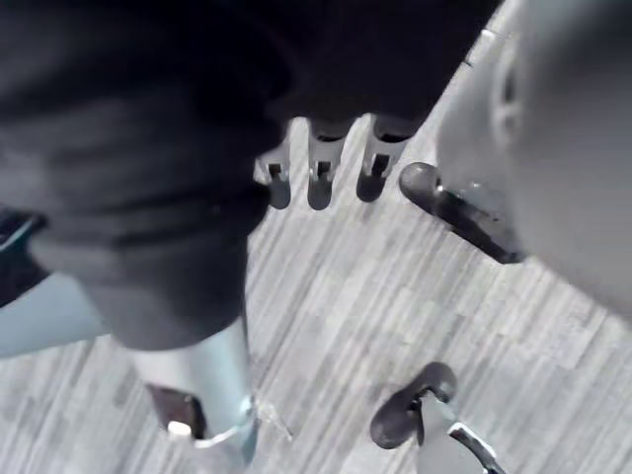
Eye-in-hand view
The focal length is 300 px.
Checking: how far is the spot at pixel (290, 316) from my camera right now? 58.7 cm
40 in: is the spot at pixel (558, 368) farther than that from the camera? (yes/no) no
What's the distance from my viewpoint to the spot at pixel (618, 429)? 49.8 cm
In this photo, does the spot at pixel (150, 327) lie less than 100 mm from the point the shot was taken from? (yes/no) yes
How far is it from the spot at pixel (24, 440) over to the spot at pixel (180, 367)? 98.0 cm
